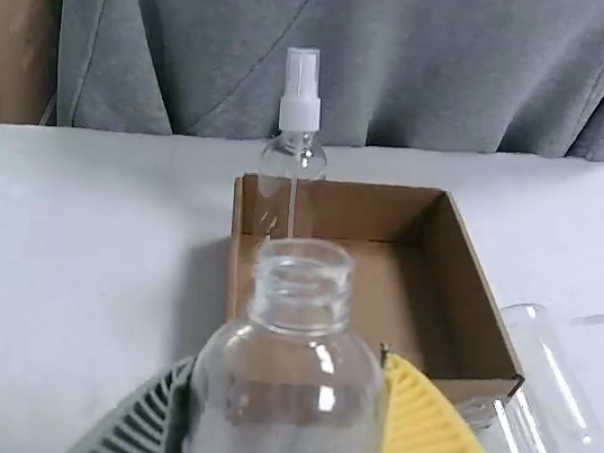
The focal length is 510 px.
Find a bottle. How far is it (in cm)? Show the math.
Location: (319, 407)
Edge pixels: (192, 382), (379, 394)
Size in pixels = sqrt((379 - 192)^2 + (394 - 382)^2) = 187 px
Actual size ≈ 4.0 cm
Distance = focal length * actual size / size in pixels = 510 * 4.0 / 187 = 10.9 cm
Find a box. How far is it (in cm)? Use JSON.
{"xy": [430, 302], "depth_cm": 40.0}
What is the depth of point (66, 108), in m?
0.560
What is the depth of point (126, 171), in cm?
46.9
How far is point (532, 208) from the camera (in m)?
0.497
